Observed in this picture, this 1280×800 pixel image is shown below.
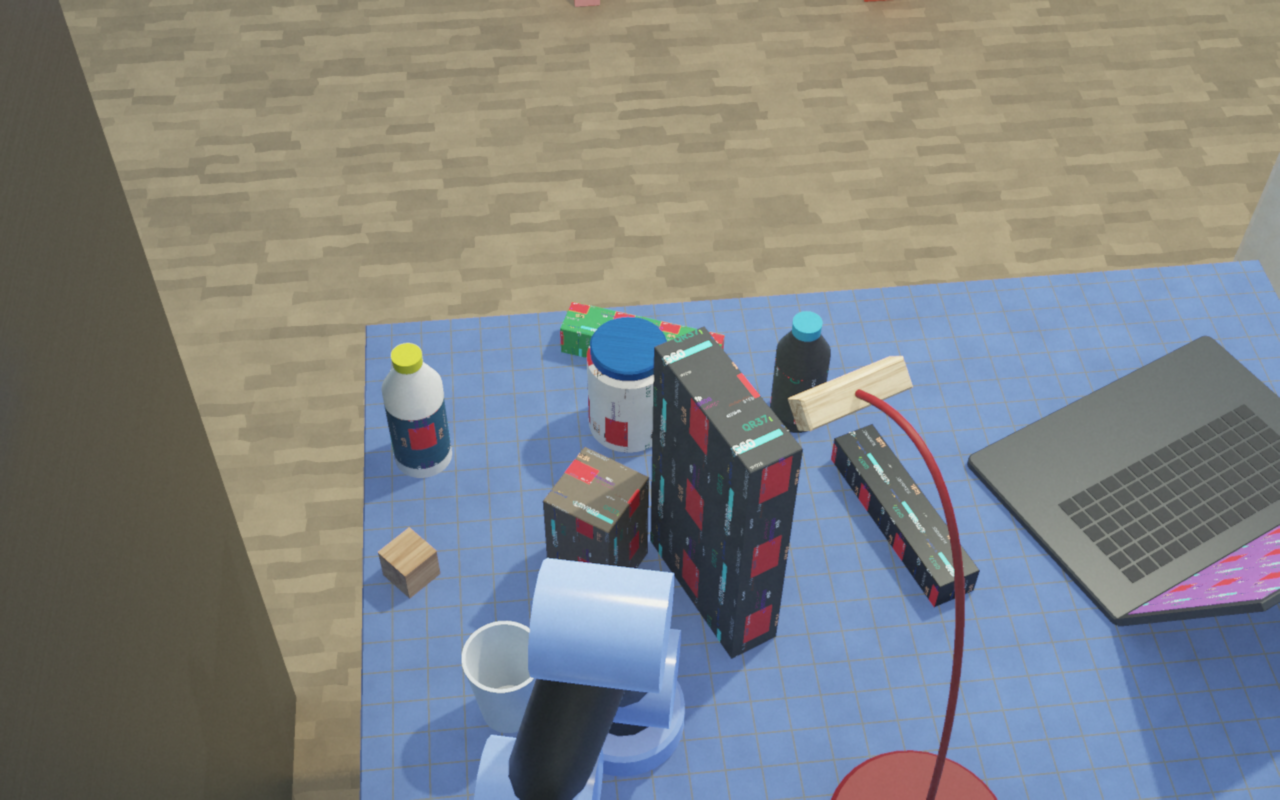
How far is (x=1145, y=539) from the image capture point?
60.17 inches

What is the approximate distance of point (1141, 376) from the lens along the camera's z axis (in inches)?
65.71

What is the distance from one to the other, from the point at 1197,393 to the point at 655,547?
2.049 ft

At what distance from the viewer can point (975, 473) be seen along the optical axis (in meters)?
1.591

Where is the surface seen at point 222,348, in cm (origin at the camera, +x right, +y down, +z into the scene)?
(-77.9, -9.6, 283.0)

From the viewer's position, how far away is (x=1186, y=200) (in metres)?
3.106

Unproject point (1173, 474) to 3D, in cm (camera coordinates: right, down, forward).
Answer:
(55.6, 7.8, 158.1)

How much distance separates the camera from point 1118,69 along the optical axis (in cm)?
338.0

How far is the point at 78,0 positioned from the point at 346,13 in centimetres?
62.8

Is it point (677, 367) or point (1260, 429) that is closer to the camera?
point (677, 367)

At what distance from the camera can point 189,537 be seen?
1.726 meters

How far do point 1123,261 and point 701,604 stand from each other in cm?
182.8

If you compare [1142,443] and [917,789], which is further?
[1142,443]

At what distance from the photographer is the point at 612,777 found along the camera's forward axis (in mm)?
1373

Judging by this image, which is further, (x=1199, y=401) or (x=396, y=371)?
(x=1199, y=401)

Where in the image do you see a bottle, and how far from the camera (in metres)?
[416, 414], 1.509 metres

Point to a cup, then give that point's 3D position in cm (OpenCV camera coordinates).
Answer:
(499, 669), at (-13.0, 25.0, 140.8)

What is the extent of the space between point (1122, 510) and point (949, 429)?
0.649 ft

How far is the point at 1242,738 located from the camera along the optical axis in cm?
140.2
